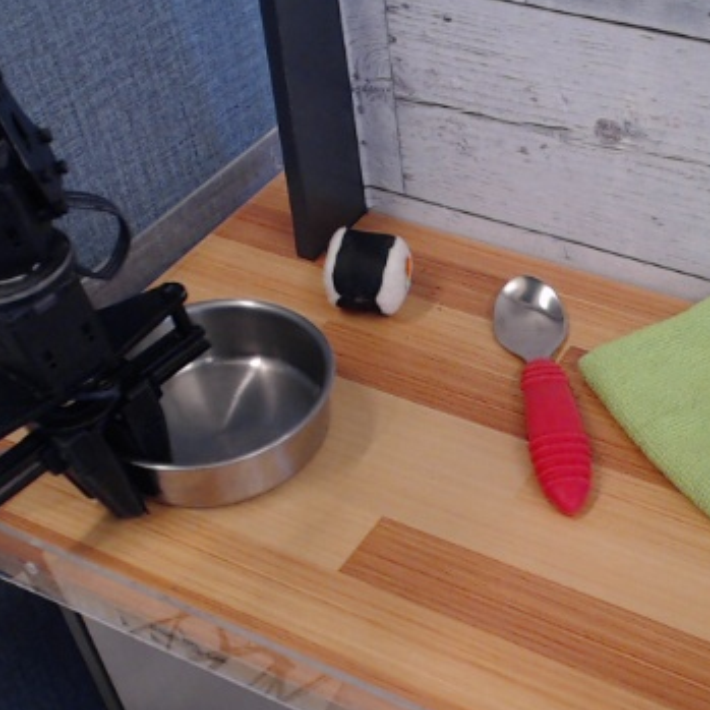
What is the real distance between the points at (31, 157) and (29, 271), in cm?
3.7
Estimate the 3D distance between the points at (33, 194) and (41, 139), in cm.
2.2
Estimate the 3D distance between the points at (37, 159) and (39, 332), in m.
0.057
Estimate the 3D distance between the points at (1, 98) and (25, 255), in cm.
5.0
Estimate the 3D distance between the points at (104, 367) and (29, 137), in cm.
8.3
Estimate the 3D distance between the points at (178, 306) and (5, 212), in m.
0.088
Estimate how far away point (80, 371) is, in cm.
42.6
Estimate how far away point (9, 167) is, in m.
0.378
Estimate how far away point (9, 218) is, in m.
0.379
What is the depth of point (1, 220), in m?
0.379
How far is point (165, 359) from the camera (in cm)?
46.1
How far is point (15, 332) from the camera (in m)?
0.401
